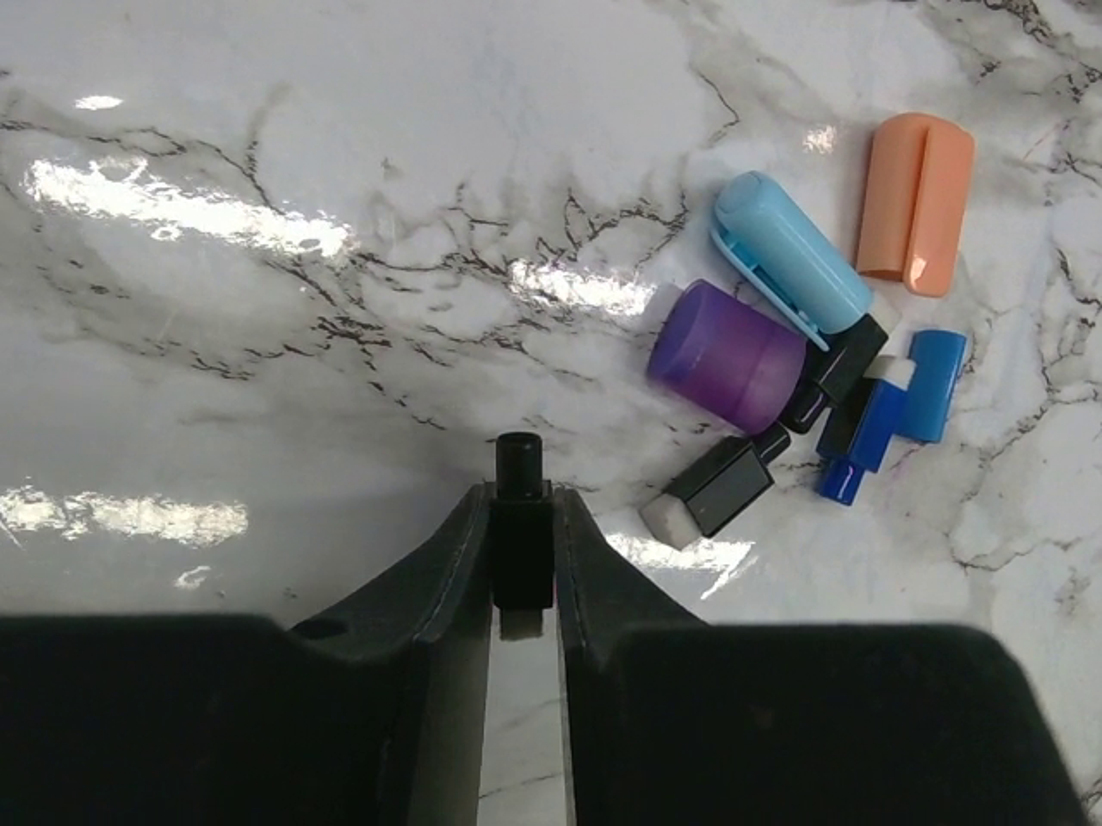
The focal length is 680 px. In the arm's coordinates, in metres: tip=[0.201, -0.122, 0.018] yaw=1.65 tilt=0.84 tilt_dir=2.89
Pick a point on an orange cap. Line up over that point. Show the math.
Orange cap: pixel (920, 167)
Going straight down, the gripper lands at: (517, 499)
Gap right in the picture ≈ 0.096 m
Gap up in the picture ≈ 0.078 m
Picture right, in the arm's axes = (cos(yaw), sin(yaw)) = (cos(1.65), sin(1.65)) = (-0.079, 0.997)
Picture up, in the arm's axes = (-sin(yaw), cos(yaw)) = (-0.997, -0.079)
Move = gap right × picture right + gap up × picture up = 0.096 × (-0.079, 0.997) + 0.078 × (-0.997, -0.079) = (-0.085, 0.090) m
Target = tip + move = (0.201, -0.122) + (-0.085, 0.090) = (0.116, -0.032) m
Length of the move = √((-0.085)² + 0.090²) = 0.124 m
Lined up to begin with (within 0.02 m)? 0.124 ≥ 0.02, so no
